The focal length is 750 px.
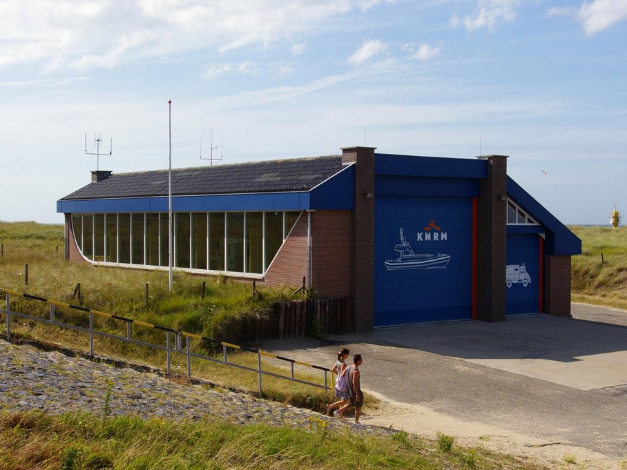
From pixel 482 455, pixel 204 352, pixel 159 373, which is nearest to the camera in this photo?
pixel 482 455

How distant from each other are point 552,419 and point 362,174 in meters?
10.9

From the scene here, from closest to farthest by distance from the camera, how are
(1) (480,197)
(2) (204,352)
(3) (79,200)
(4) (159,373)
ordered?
(4) (159,373) → (2) (204,352) → (1) (480,197) → (3) (79,200)

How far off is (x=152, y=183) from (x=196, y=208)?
540 cm

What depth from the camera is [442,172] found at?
25733 mm

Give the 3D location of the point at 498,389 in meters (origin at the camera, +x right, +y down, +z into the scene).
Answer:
(4.22, 3.53, 17.17)

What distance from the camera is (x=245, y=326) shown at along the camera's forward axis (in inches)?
823

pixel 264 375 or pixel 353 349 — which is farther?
pixel 353 349

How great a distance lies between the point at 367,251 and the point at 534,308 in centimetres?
911

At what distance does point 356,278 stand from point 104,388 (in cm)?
1255

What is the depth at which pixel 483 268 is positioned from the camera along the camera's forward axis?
27012 millimetres

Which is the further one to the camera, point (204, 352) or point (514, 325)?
point (514, 325)

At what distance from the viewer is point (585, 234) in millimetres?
64302

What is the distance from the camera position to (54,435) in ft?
26.7

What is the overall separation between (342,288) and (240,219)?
15.8ft

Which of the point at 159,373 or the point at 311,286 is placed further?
the point at 311,286

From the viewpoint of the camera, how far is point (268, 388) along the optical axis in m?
15.6

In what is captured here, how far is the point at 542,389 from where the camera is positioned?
17.3 m

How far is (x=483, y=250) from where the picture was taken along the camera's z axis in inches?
1065

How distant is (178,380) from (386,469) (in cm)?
610

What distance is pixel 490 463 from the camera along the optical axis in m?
11.0

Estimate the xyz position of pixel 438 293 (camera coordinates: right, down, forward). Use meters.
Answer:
(4.38, 2.05, 26.25)

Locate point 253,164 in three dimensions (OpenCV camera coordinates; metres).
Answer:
(-2.33, -2.75, 29.15)
